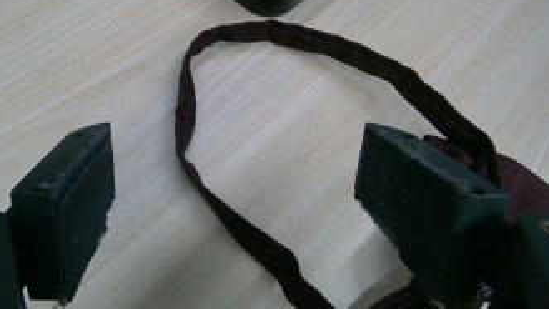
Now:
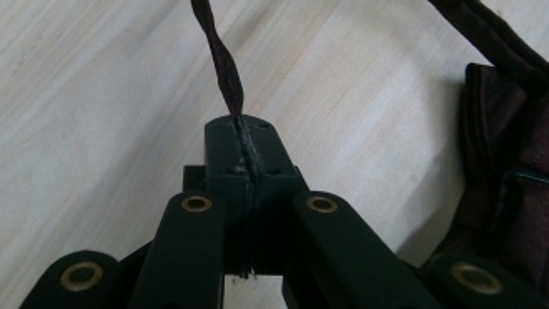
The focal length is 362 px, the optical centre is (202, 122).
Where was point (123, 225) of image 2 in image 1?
hidden
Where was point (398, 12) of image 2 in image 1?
[369, 91]
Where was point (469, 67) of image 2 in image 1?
[426, 137]
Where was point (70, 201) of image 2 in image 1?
hidden
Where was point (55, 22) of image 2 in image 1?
[82, 49]
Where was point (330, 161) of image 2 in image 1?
[297, 203]
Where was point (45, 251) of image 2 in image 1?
hidden
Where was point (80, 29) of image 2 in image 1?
[100, 57]
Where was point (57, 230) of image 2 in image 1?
hidden
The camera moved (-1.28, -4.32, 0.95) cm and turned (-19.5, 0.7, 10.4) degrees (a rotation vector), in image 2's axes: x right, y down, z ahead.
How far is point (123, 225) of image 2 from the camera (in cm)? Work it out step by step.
Same point in image 1: hidden, so can't triangulate
Depth ≈ 14.6 cm
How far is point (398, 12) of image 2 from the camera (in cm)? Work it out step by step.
Same point in image 1: (369, 91)
Lens distortion: small
Corrected for the turn = (369, 91) rotated by (19.5, -0.7, -10.4) degrees = (360, -75)
Shift in y = -75 - 12 = -87 px
Pixels from centre = -75 - 122 = -197 px
Depth = (focal length × move down - pixels from centre × move ahead) / shift = (362 × (-4.32) - (-197) × 0.95) / (-87) = (-1563.84 - (-187.15)) / (-87) = -1376.69 / (-87) = 15.8 cm
